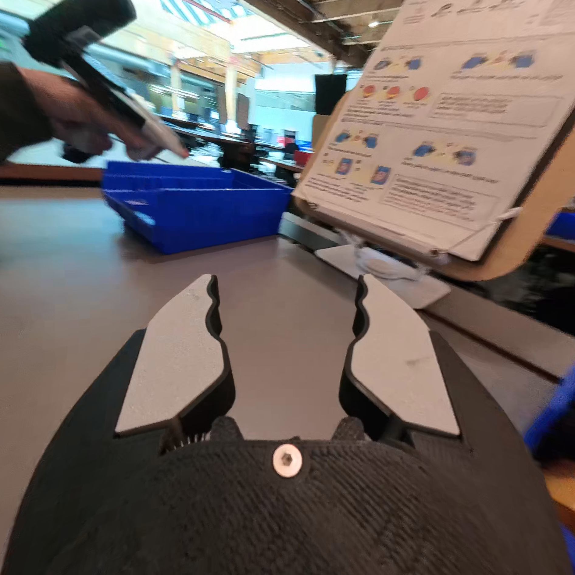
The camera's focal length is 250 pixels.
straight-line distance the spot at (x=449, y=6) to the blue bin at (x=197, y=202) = 47.5 centimeters
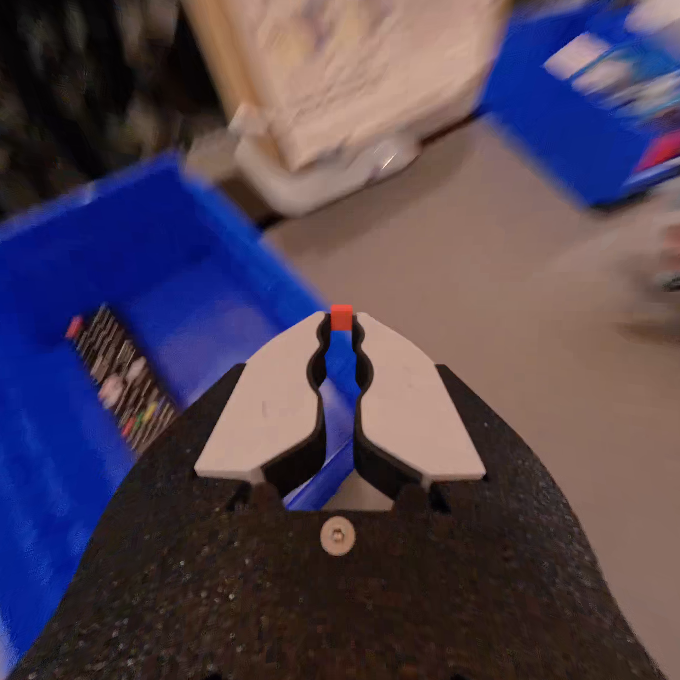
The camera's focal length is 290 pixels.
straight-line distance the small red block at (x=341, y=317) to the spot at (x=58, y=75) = 196.1 centimeters
